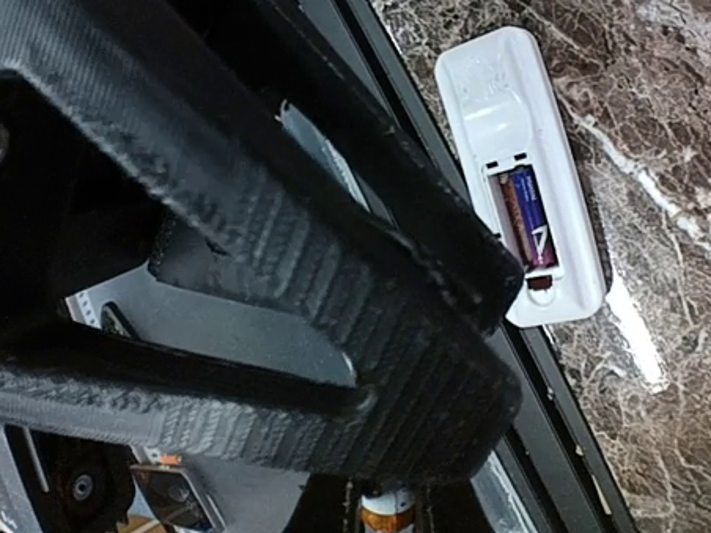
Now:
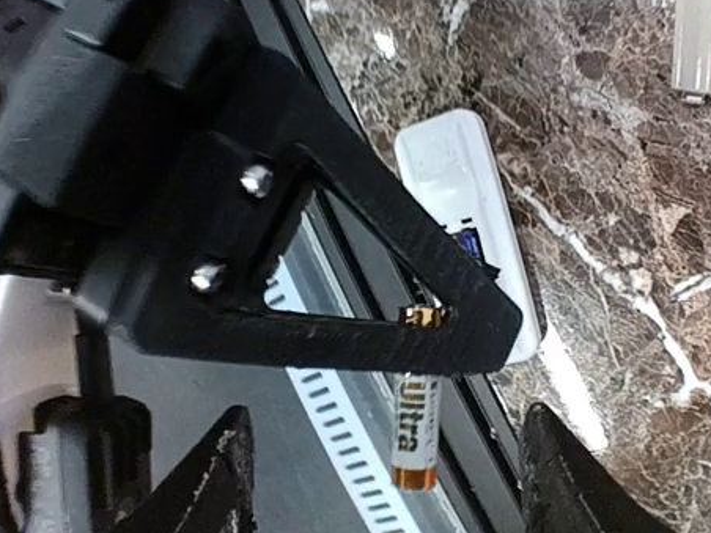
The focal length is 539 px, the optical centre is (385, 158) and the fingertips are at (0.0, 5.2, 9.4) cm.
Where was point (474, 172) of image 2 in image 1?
[527, 99]
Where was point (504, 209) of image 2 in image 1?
[562, 142]
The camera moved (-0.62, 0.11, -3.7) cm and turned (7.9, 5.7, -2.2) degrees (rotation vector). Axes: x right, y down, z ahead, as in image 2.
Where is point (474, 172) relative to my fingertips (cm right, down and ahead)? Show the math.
In image 1: (527, 99)
Lens distortion: small
Corrected for the turn = (527, 99) rotated by (-7.9, -5.7, 2.2) degrees = (471, 178)
Disparity in y = 178 - 172 = 6 px, too small to triangulate
Estimated depth ~ 26.3 cm
Right of the camera = (x - centre x) * depth / focal length = (474 - 385) * 26.3 / 539 = 4.3 cm
Down from the camera = (y - centre y) * depth / focal length = (172 - 158) * 26.3 / 539 = 0.7 cm
Offset = (right, down, depth) - fingertips = (4.3, 0.7, 26.3) - (0.0, 5.2, 9.4) = (4.3, -4.5, 16.9) cm
Between the fingers? no
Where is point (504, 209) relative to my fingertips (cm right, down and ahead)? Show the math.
In image 1: (562, 142)
Lens distortion: too large to triangulate
Estimated depth ~ 25.9 cm
Right of the camera = (x - centre x) * depth / focal length = (504 - 385) * 25.9 / 539 = 5.7 cm
Down from the camera = (y - centre y) * depth / focal length = (209 - 158) * 25.9 / 539 = 2.5 cm
Offset = (right, down, depth) - fingertips = (5.7, 2.5, 25.9) - (0.0, 5.2, 9.4) = (5.7, -2.7, 16.5) cm
Between the fingers? no
